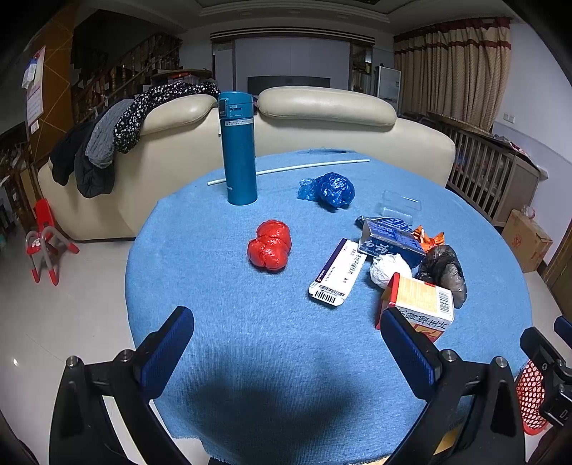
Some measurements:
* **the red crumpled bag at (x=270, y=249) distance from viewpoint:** 29.4 cm
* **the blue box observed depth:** 28.5 cm
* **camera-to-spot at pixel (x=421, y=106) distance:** 285.2 cm
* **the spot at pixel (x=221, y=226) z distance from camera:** 40.2 cm
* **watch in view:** no
